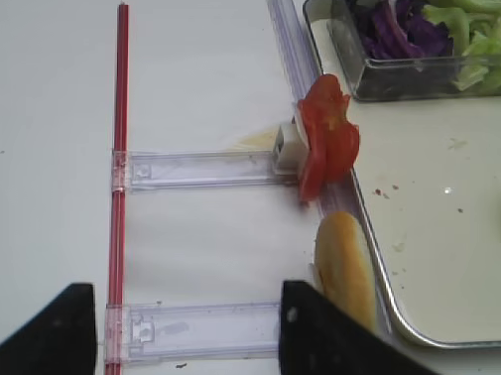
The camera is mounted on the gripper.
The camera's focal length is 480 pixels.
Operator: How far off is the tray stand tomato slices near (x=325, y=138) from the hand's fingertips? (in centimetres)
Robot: 28 centimetres
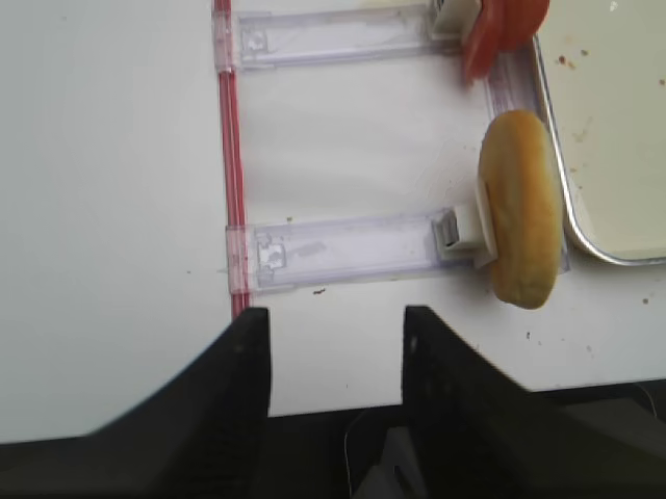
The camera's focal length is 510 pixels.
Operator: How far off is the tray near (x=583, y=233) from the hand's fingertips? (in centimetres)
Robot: 23 centimetres
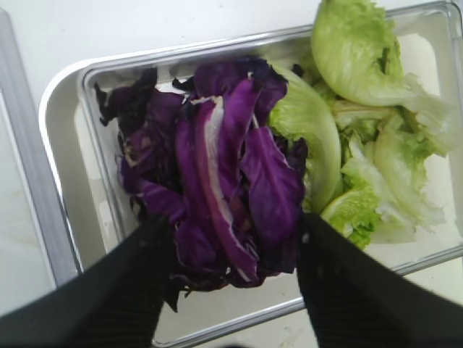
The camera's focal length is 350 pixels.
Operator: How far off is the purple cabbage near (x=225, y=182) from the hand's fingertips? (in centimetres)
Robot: 6 centimetres
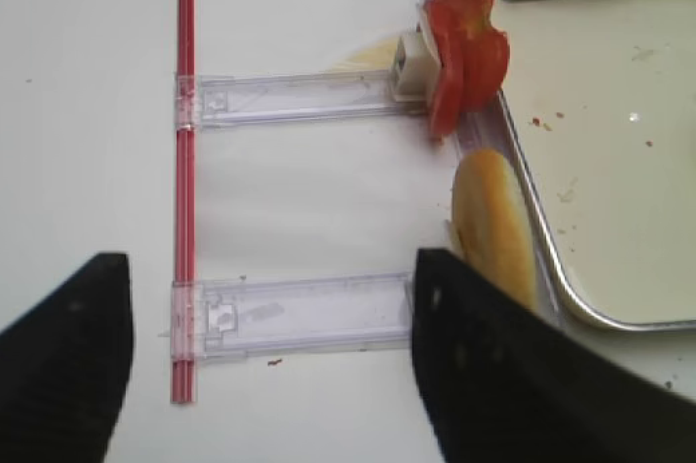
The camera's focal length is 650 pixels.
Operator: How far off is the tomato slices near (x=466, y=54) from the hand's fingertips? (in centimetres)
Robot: 28 centimetres
